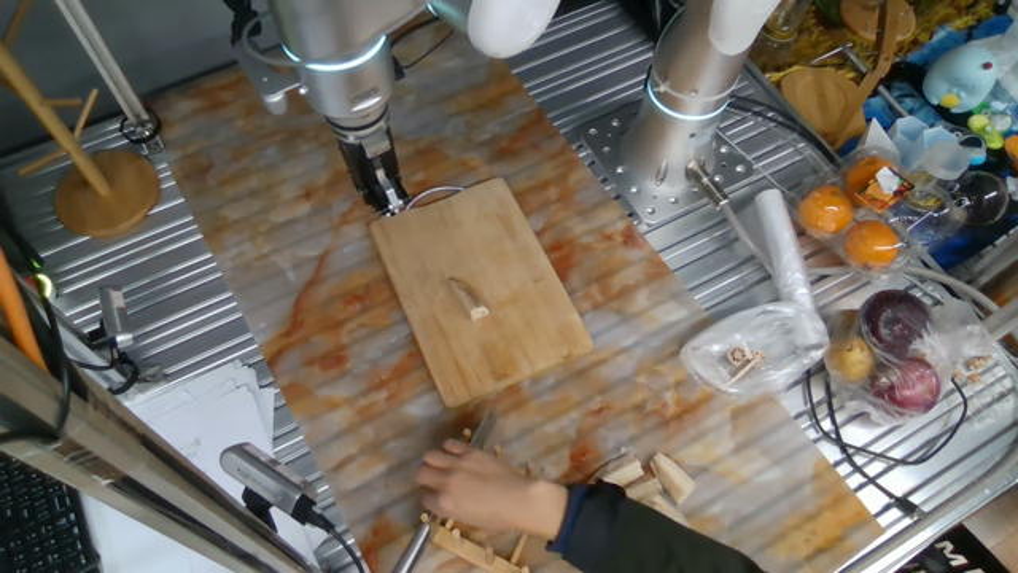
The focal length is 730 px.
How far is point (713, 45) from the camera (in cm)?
95.7
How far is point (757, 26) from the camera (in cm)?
94.9
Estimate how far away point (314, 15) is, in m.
0.623
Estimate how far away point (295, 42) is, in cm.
65.8
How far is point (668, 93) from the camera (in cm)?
106.1
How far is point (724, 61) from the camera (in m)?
0.985
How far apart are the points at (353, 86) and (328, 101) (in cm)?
3.3
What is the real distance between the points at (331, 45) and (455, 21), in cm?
11.4
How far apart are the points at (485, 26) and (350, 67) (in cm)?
14.9
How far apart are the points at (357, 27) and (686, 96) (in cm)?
55.6
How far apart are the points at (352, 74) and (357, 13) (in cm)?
6.9
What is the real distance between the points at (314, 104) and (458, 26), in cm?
18.8
